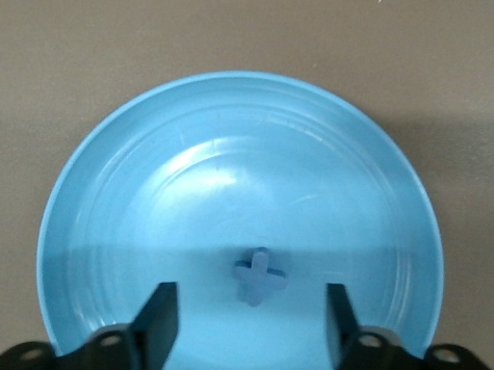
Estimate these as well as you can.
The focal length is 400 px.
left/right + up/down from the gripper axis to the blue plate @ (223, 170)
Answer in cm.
1.8 left and 5.4 up
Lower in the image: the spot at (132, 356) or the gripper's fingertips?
the spot at (132, 356)
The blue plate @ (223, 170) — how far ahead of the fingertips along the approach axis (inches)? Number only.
2.1
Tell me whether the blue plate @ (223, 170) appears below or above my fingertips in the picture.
above
